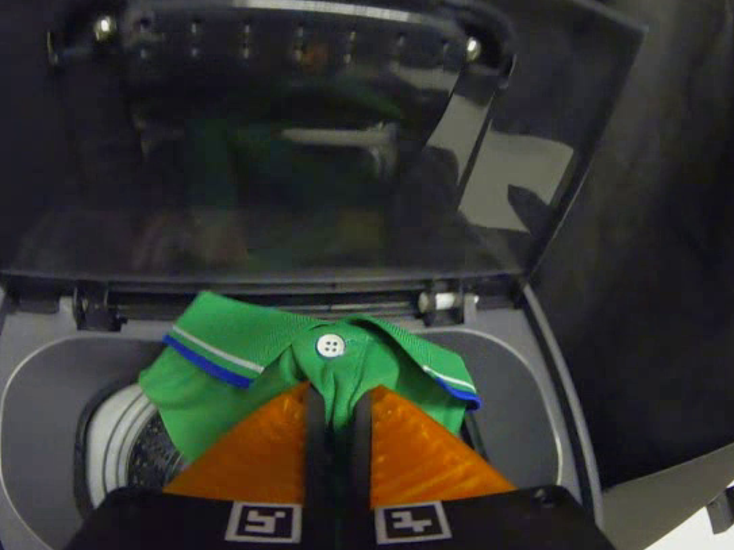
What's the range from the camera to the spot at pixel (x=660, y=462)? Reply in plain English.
Along the camera's viewing axis, the spot at pixel (x=660, y=462) is 62.5 cm out.
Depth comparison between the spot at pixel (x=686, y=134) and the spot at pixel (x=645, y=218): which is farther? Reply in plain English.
Of the spot at pixel (x=686, y=134) and the spot at pixel (x=645, y=218), the camera is farther from the spot at pixel (x=645, y=218).
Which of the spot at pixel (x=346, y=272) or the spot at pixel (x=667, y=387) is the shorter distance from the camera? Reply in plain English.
Checking the spot at pixel (x=346, y=272) against the spot at pixel (x=667, y=387), the one with less depth is the spot at pixel (x=346, y=272).
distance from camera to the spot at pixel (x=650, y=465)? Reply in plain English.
From where the picture was taken, the spot at pixel (x=650, y=465) is about 64.5 cm away.
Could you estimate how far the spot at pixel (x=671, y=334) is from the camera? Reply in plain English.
The camera sees the spot at pixel (x=671, y=334) at a depth of 60.9 cm.
